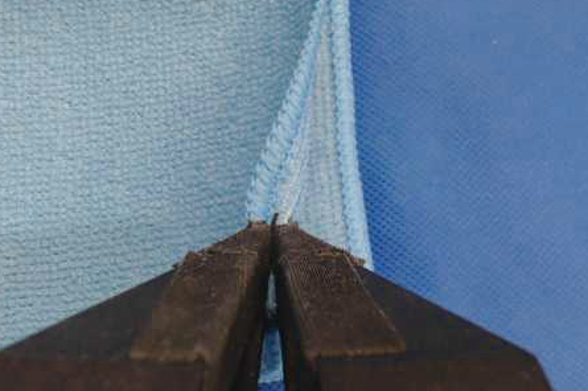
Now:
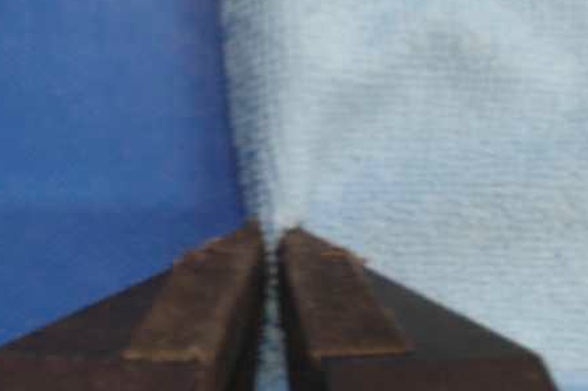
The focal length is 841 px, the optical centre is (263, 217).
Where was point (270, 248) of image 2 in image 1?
moved
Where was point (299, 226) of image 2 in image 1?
moved
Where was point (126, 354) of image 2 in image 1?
on the gripper
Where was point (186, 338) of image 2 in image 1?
on the gripper
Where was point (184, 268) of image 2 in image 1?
on the gripper
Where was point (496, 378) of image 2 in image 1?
on the gripper
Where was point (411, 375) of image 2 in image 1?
on the gripper
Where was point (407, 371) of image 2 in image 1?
on the gripper
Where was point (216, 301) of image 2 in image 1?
on the gripper
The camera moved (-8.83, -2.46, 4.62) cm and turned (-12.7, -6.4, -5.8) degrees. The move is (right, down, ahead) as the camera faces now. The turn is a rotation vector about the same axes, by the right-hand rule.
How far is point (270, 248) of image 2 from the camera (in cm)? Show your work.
Same point in image 1: it moved, so can't triangulate
Depth by eye: about 13.9 cm
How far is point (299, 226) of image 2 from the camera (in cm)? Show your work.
Same point in image 1: it moved, so can't triangulate
Depth by eye: about 14.0 cm
